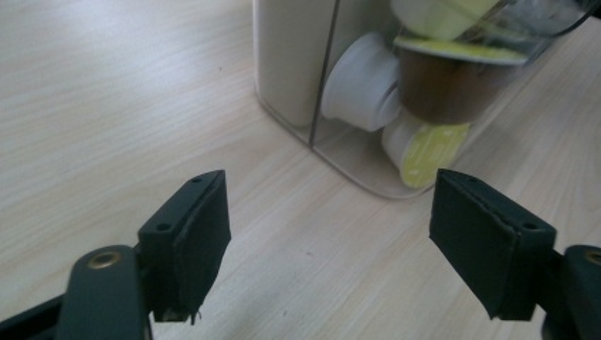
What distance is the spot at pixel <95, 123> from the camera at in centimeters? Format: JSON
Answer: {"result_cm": 19.6}
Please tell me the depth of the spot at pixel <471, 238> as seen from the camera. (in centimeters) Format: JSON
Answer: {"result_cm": 7.8}
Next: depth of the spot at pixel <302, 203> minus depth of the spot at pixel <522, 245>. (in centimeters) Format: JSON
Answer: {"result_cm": 11.6}
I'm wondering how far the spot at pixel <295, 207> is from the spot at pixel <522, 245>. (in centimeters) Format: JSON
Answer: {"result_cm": 12.4}
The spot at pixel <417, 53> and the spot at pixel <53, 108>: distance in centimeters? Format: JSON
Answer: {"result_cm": 22.3}
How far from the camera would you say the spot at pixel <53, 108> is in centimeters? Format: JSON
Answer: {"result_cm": 20.0}
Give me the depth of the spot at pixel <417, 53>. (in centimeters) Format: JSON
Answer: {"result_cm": 12.8}
